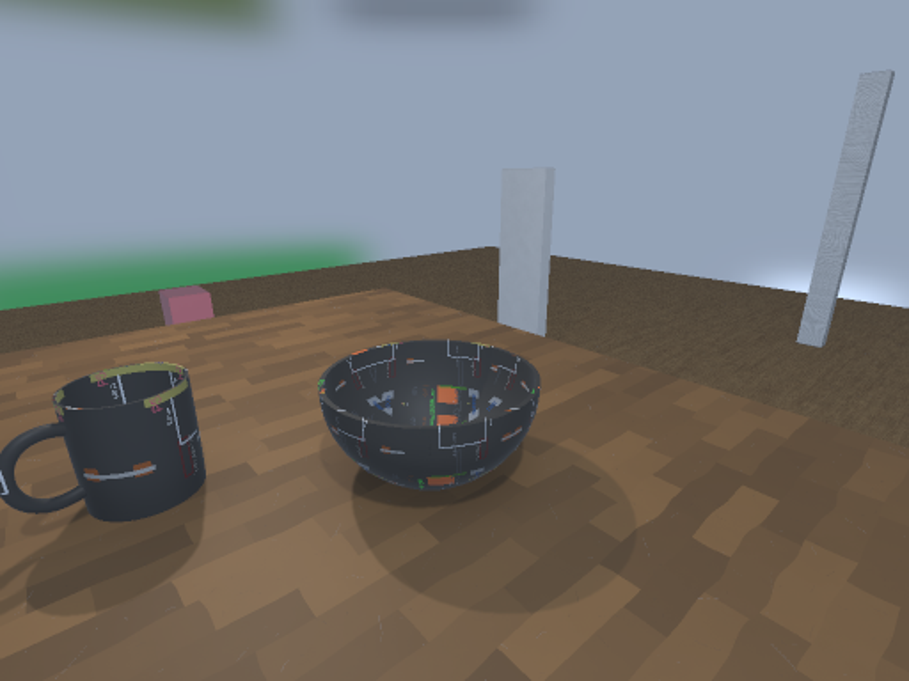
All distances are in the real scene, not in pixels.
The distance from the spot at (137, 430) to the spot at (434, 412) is 0.245 meters.
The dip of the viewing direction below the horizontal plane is 19 deg.
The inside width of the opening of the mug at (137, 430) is 0.081 meters.
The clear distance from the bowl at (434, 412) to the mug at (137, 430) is 0.097 meters.
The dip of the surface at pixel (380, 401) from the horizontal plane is 56 deg.
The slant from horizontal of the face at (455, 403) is 50 deg.
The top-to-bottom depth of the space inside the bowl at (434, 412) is 0.078 meters.
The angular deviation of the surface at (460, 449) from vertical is 10 deg.
